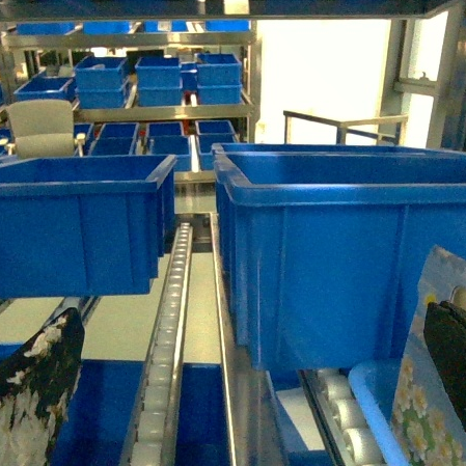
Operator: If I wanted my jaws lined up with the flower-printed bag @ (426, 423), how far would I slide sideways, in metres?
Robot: right: 0.129
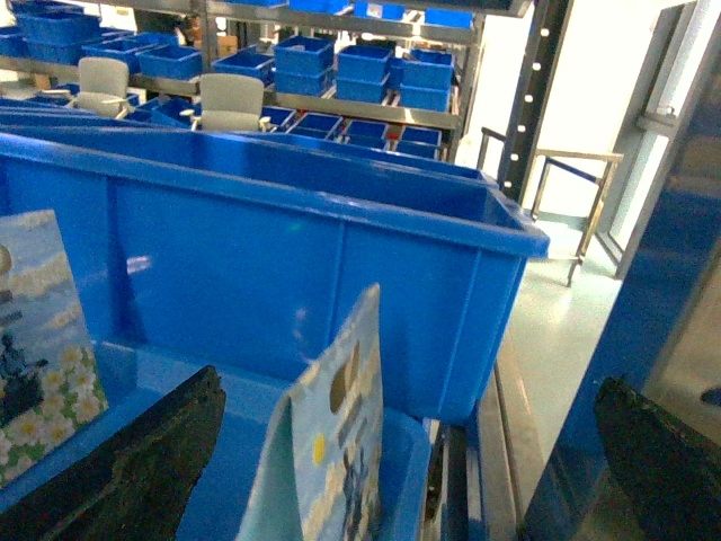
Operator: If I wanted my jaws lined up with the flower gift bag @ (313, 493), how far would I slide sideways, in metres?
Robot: left: 0.030
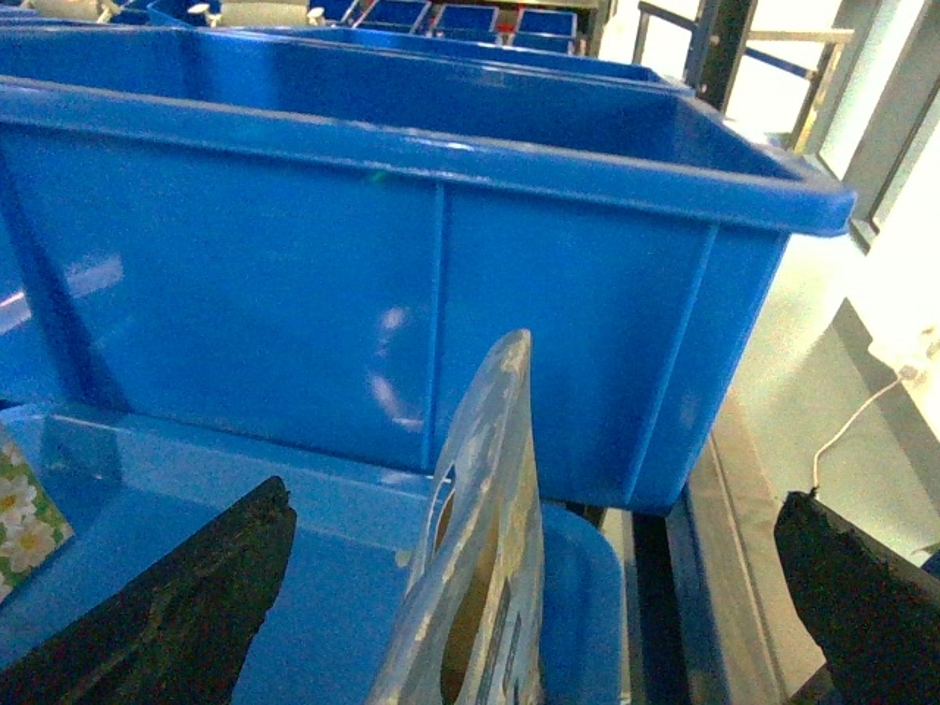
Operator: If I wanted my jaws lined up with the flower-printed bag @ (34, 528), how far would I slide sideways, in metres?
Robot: left: 0.207
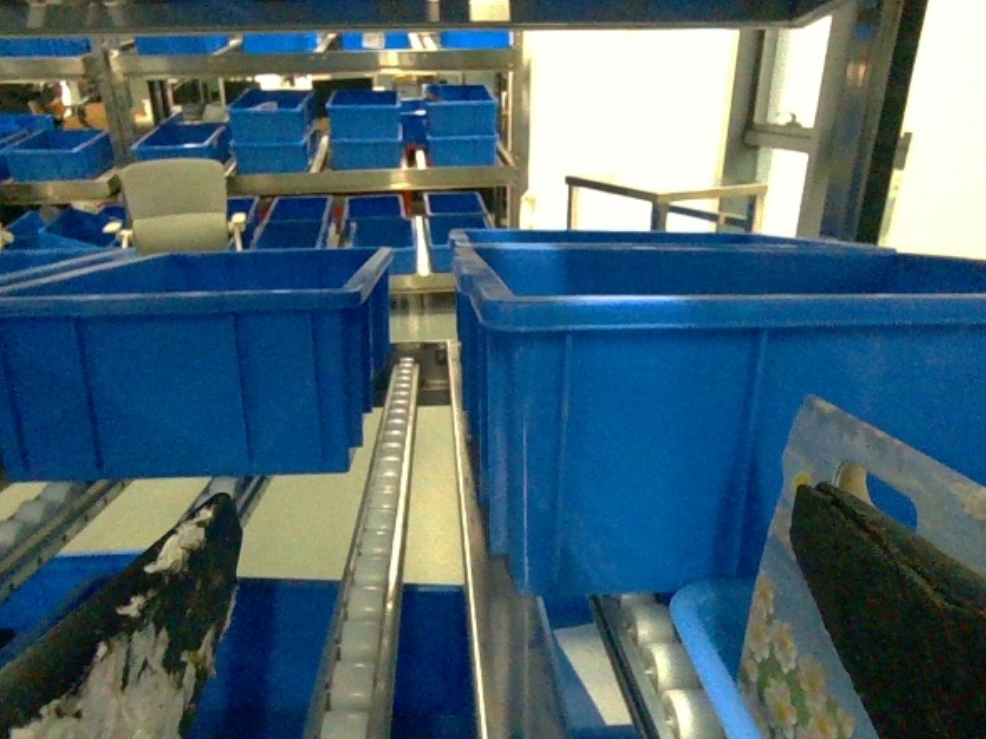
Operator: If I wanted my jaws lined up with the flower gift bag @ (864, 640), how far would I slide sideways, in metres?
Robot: right: 0.043
